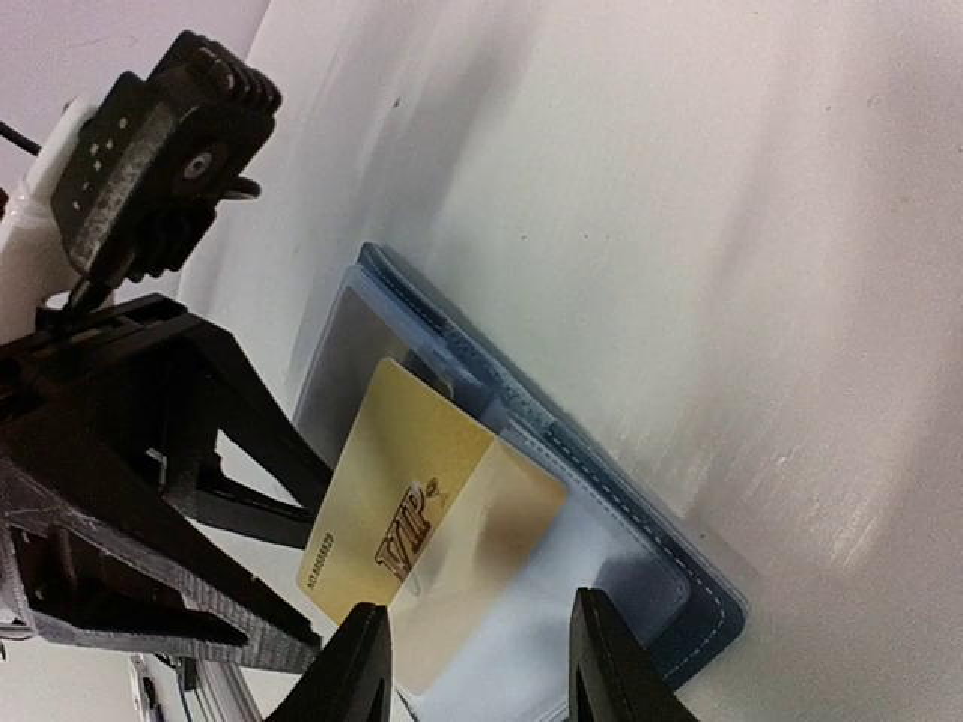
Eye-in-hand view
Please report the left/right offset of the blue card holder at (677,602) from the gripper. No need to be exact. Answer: 4 centimetres right.
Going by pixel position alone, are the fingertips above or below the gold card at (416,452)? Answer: Below.
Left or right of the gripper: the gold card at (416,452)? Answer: Left.
